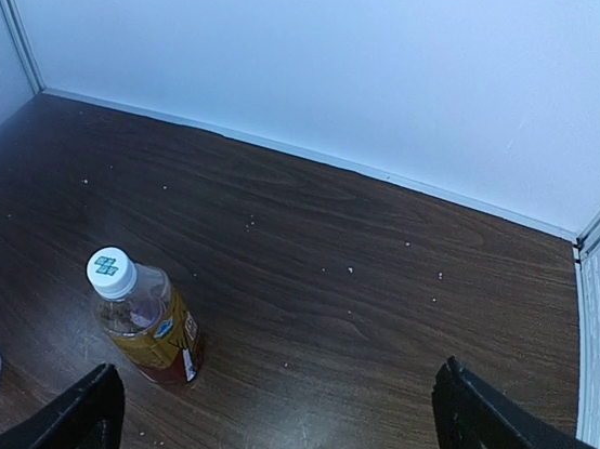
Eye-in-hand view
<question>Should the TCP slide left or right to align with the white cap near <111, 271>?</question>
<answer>Should be left.</answer>
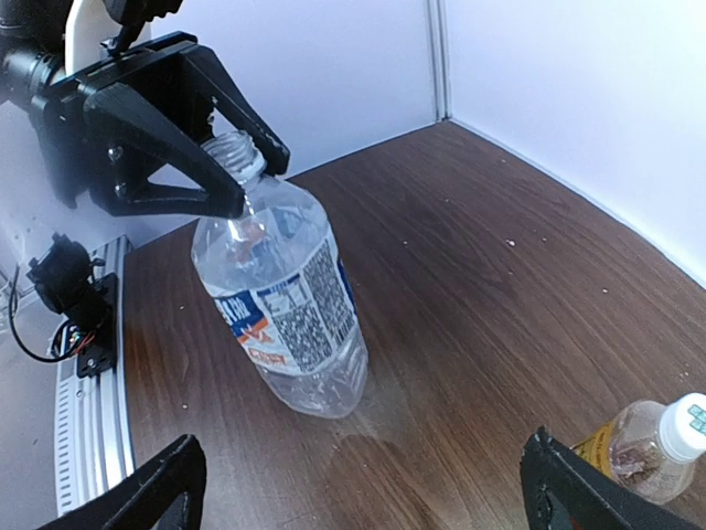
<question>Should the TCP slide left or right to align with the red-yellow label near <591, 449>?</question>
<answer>Should be right.</answer>
